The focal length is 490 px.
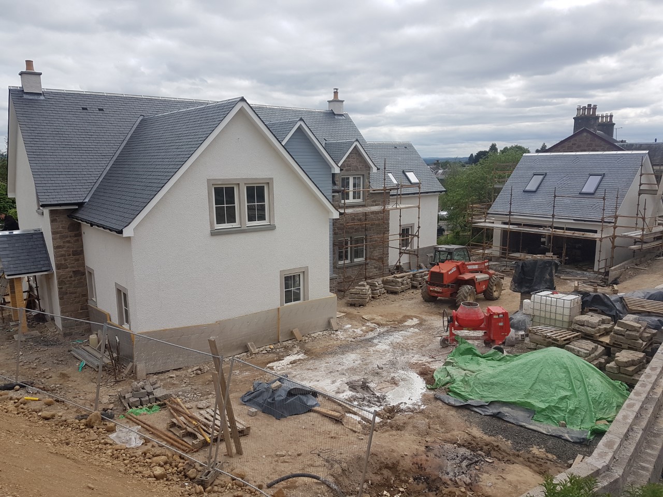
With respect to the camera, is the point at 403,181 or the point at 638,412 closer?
the point at 638,412

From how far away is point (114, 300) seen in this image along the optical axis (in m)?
14.4

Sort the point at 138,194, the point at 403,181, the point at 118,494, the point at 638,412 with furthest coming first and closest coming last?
the point at 403,181
the point at 138,194
the point at 638,412
the point at 118,494

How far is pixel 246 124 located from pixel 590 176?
22662mm

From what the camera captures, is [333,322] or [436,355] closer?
[436,355]

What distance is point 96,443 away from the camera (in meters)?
8.50

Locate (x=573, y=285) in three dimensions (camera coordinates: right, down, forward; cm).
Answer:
(1167, 179, 2345)

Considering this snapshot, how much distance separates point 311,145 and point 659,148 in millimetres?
41951

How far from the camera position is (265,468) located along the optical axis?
7.86 m

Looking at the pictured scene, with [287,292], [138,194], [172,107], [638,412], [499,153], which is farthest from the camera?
[499,153]

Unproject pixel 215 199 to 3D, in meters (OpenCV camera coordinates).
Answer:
(-3.39, -1.44, 14.14)

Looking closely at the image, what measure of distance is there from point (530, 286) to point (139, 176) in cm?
1480

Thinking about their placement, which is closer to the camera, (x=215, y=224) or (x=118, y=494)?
(x=118, y=494)

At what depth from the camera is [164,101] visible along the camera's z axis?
65.4ft

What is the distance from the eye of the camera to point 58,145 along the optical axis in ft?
53.5

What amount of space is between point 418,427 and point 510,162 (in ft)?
118

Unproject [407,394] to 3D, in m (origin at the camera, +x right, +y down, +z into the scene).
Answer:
(1.86, 3.57, 11.84)

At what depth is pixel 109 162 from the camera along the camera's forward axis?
1662cm

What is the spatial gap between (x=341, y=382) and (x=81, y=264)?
974 centimetres

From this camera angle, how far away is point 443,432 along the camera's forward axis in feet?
32.9

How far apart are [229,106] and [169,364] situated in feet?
24.0

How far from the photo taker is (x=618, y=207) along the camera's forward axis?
26078 mm

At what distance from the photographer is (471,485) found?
8.19 metres
